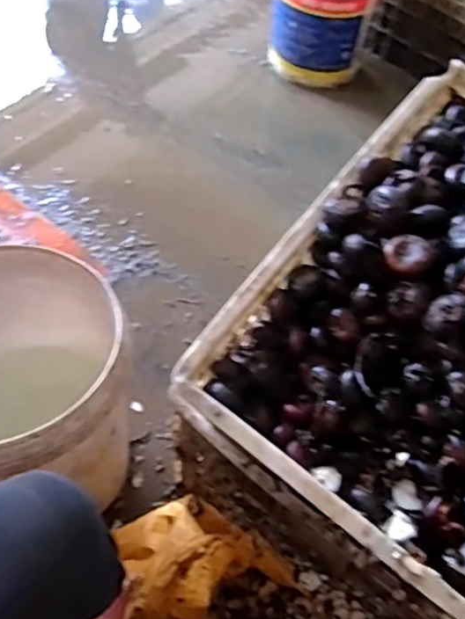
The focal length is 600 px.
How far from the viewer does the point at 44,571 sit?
1.617 ft

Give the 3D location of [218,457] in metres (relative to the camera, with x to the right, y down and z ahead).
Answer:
(-0.018, 0.198, 0.803)

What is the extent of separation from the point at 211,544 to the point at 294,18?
4.683ft

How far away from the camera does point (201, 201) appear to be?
59.06 inches

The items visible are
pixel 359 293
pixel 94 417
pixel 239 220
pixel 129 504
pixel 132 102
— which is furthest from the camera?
pixel 132 102

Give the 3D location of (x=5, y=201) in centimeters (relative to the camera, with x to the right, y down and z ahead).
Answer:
(-52.2, -24.9, 141.0)

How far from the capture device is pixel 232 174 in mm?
1580

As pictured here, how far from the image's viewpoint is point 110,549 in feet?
1.820

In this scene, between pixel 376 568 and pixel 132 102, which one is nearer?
pixel 376 568

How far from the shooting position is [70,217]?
1.390 metres

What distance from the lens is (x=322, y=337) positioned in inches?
24.50

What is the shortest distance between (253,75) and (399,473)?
1584 millimetres

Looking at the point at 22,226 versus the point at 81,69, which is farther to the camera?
the point at 81,69

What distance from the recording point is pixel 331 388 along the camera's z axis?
1.933 feet

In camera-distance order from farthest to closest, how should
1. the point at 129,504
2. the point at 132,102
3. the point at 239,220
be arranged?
the point at 132,102 > the point at 239,220 > the point at 129,504

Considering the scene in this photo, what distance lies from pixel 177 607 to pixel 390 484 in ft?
1.074

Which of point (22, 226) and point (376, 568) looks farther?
point (22, 226)

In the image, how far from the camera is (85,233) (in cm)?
136.5

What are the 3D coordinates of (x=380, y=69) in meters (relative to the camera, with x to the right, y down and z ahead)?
(0.481, -0.779, 1.929)

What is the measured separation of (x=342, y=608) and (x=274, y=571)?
0.102 metres

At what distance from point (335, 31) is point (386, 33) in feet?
0.919

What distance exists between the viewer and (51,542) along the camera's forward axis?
0.504 m

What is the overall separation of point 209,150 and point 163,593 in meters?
1.179
